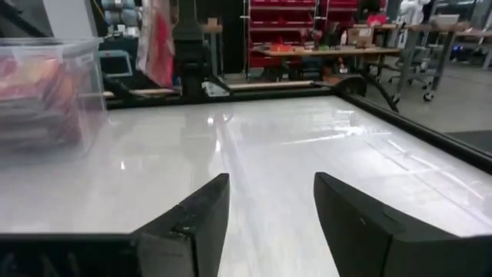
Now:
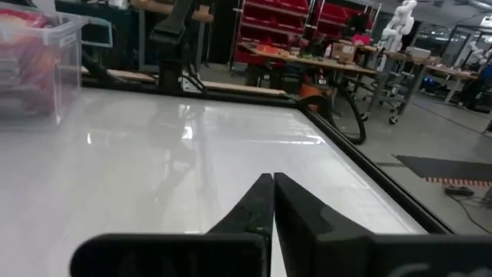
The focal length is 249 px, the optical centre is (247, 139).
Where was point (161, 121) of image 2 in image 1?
[192, 131]
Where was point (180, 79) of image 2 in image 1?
[203, 85]
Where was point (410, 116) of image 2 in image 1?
[445, 90]
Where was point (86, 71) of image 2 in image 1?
[110, 94]
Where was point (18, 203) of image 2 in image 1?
hidden
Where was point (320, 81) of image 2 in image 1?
[341, 70]
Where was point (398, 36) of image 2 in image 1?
[418, 7]
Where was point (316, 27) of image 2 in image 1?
[326, 17]
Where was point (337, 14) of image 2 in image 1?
[346, 0]
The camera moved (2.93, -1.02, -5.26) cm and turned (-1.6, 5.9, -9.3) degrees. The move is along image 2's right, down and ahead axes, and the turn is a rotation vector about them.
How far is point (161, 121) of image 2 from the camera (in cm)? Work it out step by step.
Match in image 1: (192, 131)
Lens distortion: small
With the camera's turn undone = (192, 131) rotated by (1.6, -5.9, 9.3) degrees = (167, 113)
Parallax in y = 113 − 121 = -8 px, too small to triangulate
Depth ≈ 48.2 cm
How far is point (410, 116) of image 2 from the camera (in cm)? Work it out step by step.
Match in image 1: (445, 90)
Lens distortion: small
With the camera's turn undone = (445, 90) rotated by (1.6, -5.9, 9.3) degrees = (412, 115)
Parallax in x = 412 − 410 = 2 px, too small to triangulate
Depth ≈ 418.8 cm
